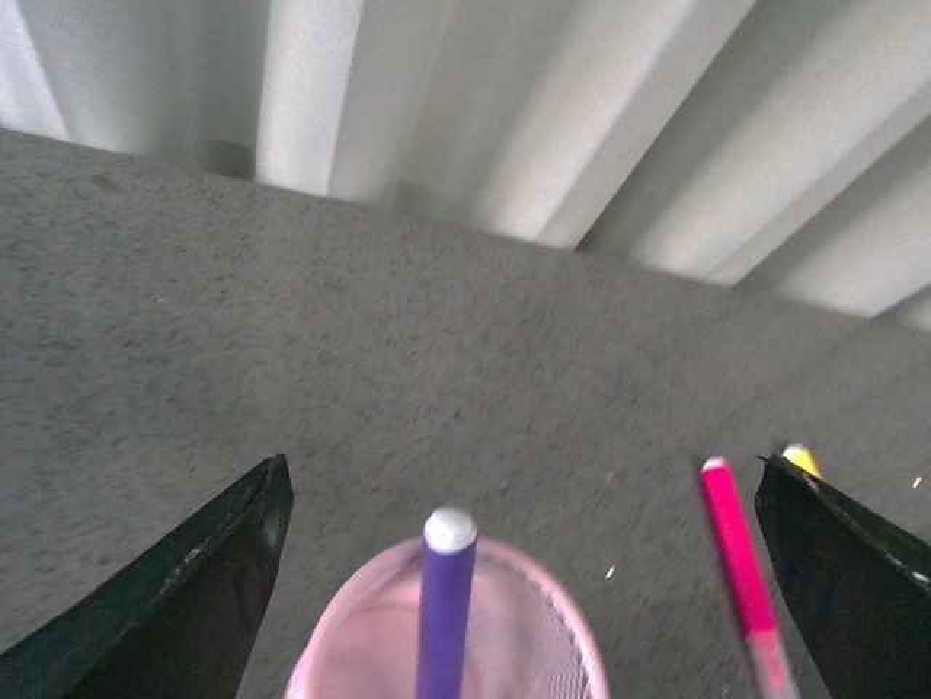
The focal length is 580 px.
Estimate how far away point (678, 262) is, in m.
0.473
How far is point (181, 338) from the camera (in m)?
0.293
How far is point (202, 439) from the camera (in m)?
0.269
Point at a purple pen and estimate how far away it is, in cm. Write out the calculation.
Position in the image: (451, 532)
Edges: (420, 602), (468, 604)
Size in the image = sqrt((468 - 420)^2 + (604 - 602)^2) = 48 px
Actual size ≈ 1.4 cm
Distance from the camera = focal length * actual size / size in the image = 580 * 1.4 / 48 = 16.9 cm
